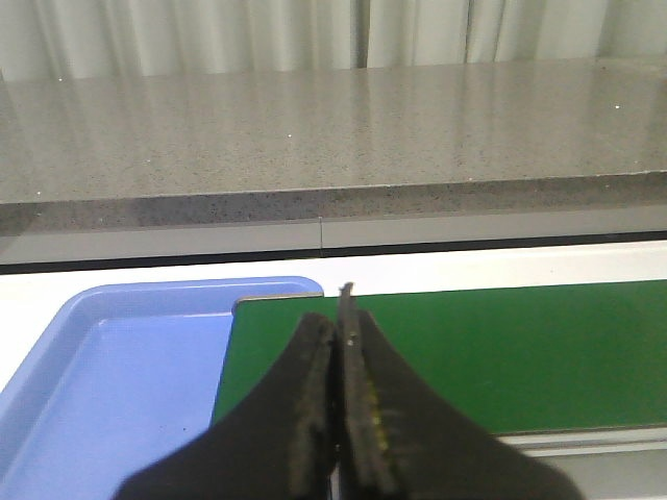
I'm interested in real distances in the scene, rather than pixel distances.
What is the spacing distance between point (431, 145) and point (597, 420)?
1.444 ft

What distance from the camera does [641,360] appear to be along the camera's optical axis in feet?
1.211

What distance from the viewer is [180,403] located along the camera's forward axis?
44.0 centimetres

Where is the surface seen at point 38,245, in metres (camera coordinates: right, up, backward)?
(-0.350, -0.019, -0.613)

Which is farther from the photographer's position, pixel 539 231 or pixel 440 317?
pixel 539 231

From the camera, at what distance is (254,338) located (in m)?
0.407

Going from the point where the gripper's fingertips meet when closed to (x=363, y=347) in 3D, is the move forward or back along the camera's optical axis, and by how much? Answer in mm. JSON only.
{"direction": "back", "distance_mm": 24}

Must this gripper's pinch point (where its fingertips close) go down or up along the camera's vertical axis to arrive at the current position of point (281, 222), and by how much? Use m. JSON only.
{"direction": "up", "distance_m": 0.041}

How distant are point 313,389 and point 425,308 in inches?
14.31

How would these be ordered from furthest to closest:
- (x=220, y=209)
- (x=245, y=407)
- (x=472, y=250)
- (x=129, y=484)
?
(x=472, y=250)
(x=220, y=209)
(x=245, y=407)
(x=129, y=484)

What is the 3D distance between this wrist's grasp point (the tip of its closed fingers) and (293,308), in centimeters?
32.4

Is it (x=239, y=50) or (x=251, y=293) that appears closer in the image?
(x=251, y=293)

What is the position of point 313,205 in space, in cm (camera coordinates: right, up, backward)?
(-2.5, 2.8, -60.2)

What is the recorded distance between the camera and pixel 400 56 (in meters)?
1.065

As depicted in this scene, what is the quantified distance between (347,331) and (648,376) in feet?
1.126

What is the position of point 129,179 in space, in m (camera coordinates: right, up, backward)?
(-0.248, 0.060, -0.626)

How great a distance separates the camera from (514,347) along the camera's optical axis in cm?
38.8

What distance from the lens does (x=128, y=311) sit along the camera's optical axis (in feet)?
1.762

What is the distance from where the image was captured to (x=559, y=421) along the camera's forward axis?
32.9 cm

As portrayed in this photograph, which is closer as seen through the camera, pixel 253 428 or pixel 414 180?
pixel 253 428

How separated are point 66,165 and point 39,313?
8.29 inches

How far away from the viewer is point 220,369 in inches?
18.57

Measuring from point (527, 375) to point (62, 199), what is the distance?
51.4cm

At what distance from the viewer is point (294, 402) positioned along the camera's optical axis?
0.243ft

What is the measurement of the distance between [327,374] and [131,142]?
0.732m

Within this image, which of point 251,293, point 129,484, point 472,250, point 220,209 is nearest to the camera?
point 129,484

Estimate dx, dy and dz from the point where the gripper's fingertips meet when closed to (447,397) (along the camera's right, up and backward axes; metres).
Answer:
(0.077, -0.081, -0.234)
